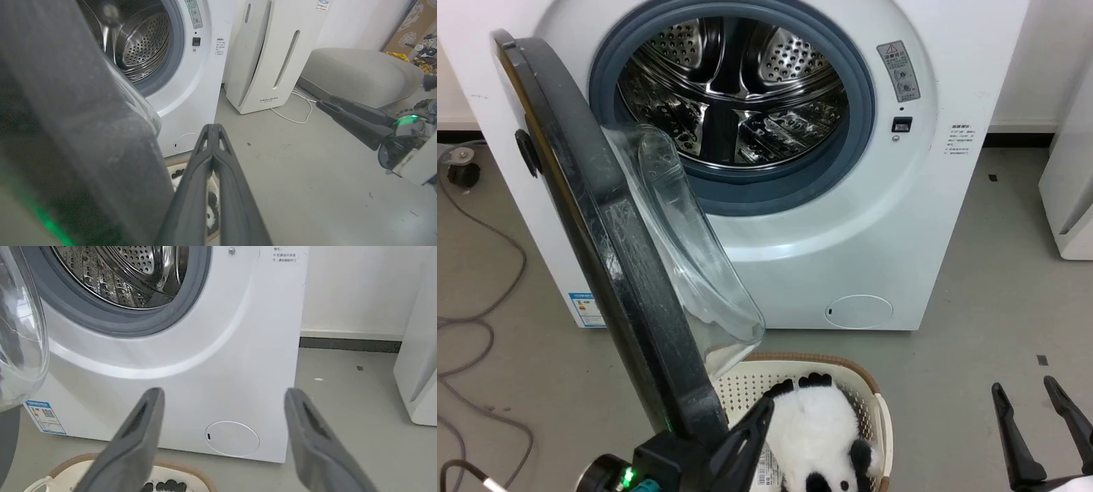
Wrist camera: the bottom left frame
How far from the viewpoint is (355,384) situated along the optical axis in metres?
0.88

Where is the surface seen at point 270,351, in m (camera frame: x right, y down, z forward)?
(0.081, -0.028, 0.481)

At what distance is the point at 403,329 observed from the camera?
0.93 meters

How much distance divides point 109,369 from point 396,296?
80.8 centimetres

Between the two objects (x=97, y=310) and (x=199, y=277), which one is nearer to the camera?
(x=199, y=277)

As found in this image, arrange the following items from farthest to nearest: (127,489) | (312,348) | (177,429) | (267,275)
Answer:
1. (312,348)
2. (177,429)
3. (267,275)
4. (127,489)

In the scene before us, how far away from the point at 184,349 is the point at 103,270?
0.32m

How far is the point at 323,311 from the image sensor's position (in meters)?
0.96

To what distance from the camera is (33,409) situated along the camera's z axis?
2.321 feet

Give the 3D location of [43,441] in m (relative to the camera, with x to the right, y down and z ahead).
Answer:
(-0.458, 0.188, 0.787)

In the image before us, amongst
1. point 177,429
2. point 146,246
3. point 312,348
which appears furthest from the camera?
point 312,348

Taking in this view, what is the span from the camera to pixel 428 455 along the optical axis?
665 mm

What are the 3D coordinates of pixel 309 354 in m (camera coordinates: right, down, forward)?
(0.302, -0.047, 1.018)

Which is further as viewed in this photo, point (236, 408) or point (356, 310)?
point (356, 310)

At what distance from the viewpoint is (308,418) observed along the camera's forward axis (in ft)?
0.33

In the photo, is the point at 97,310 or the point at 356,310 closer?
the point at 97,310

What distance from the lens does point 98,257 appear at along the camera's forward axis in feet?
2.26

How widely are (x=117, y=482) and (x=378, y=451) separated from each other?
2.440 ft

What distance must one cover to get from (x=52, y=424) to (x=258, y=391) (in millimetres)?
522

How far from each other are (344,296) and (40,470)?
3.079 ft

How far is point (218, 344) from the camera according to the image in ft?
1.64

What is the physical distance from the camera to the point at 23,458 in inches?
29.25

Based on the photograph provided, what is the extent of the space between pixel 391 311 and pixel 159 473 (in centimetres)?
81.0
